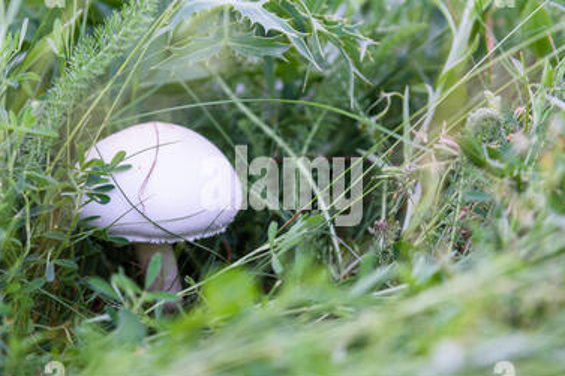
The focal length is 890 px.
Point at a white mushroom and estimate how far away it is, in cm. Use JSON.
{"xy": [165, 192], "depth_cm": 41.9}
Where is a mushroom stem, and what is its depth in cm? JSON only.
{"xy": [167, 265], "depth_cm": 47.1}
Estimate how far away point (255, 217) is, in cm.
50.9
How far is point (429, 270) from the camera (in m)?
0.34
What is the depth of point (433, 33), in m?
0.60
